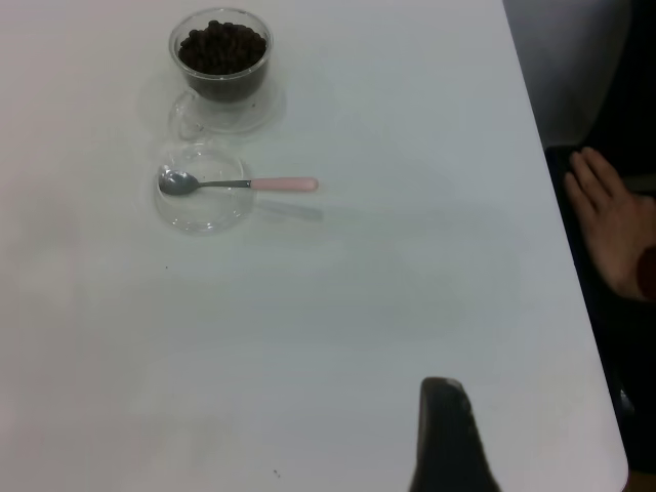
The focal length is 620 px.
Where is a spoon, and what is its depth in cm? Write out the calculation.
Pixel: (174, 181)
Edges: (158, 181), (313, 190)
Size in pixels = sqrt((313 - 158)**2 + (190 - 181)**2) = 155 px
True size ~ 13.5 cm
Depth = focal length * true size / size in pixels = 620 * 13.5 / 155 = 54.0 cm
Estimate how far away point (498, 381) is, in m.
0.474
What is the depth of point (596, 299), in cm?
71.1
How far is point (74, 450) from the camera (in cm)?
43.8
